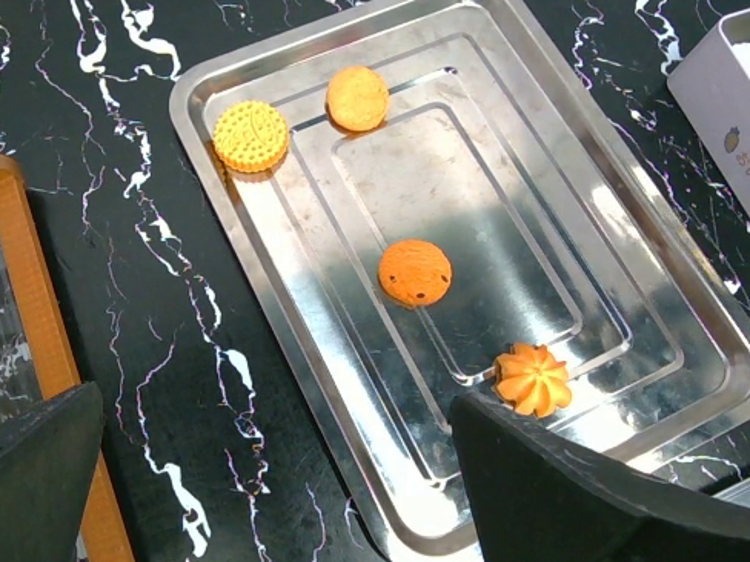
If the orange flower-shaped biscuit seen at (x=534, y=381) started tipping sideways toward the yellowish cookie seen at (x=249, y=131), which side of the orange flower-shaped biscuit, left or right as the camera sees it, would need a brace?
left
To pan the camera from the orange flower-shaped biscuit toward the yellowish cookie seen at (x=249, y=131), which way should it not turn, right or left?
right
